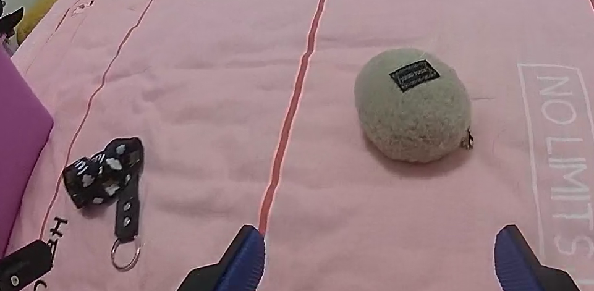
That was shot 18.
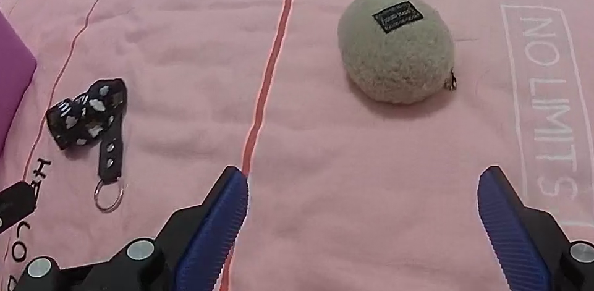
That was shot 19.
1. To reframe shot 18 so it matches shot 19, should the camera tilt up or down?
down
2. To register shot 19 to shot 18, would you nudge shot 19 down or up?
down
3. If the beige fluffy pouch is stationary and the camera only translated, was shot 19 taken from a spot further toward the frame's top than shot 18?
no
